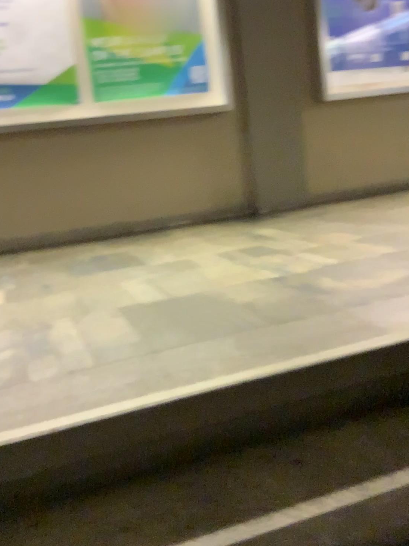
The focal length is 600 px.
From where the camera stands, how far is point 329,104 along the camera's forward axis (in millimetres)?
4559

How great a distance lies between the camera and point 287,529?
3.39 feet

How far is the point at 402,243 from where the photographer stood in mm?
2574

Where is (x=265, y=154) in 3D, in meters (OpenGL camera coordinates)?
(0.46, 0.88, -4.52)

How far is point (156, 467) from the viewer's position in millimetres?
1262

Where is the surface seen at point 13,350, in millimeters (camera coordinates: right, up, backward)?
(-544, -221, -1724)

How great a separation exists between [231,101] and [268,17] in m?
0.65

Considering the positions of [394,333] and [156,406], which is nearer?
[156,406]

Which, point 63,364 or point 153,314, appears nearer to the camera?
point 63,364

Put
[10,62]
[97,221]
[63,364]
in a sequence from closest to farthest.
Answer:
1. [63,364]
2. [10,62]
3. [97,221]

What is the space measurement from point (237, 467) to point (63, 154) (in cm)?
329

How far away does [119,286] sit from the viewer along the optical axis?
7.95 feet

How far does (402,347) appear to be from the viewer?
1.38 m

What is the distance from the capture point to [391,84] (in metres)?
4.75

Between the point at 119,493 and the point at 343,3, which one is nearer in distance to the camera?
the point at 119,493

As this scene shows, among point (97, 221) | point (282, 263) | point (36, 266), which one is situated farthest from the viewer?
point (97, 221)

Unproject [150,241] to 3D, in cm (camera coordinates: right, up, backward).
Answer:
(-33, 19, -367)

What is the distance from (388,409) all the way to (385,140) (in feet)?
12.3

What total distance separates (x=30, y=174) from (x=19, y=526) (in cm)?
327

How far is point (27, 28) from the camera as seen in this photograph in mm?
3914

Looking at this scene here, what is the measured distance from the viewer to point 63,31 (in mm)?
3982

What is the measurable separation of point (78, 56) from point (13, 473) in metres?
3.42

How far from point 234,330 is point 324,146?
10.9ft
